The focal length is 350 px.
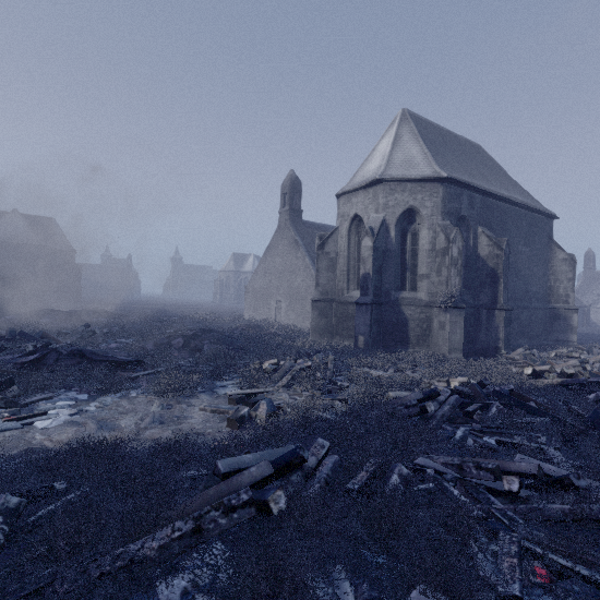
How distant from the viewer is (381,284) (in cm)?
1473

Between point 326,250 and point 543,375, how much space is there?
10129 mm

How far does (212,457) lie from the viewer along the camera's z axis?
16.2ft

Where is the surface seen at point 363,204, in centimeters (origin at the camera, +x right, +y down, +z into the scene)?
(293, -435, 1554)

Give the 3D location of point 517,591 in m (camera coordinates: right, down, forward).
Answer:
(1.73, 2.31, 2.77)

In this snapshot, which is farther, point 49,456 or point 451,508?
point 49,456

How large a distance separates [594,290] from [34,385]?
236 ft

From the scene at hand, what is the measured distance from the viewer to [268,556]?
9.26 feet

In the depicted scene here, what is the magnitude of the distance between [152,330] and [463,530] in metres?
18.4

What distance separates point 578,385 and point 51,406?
12.3 m

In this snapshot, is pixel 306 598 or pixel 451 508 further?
pixel 451 508

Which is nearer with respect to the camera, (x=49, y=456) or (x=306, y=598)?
(x=306, y=598)

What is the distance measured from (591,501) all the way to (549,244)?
65.4 feet

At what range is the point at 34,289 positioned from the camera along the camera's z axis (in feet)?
123

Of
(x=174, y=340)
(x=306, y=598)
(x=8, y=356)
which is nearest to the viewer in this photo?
(x=306, y=598)

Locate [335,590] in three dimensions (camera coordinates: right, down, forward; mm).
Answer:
(292, 2308, 2854)

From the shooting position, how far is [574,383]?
896cm

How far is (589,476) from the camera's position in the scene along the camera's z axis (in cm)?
448

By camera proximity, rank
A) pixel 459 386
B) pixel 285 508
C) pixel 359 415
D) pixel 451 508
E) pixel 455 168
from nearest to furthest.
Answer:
1. pixel 285 508
2. pixel 451 508
3. pixel 359 415
4. pixel 459 386
5. pixel 455 168

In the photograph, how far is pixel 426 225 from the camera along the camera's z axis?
47.3 feet

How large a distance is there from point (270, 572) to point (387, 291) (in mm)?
12824

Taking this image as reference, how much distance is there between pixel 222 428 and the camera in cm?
646

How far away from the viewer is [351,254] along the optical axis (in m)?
16.5
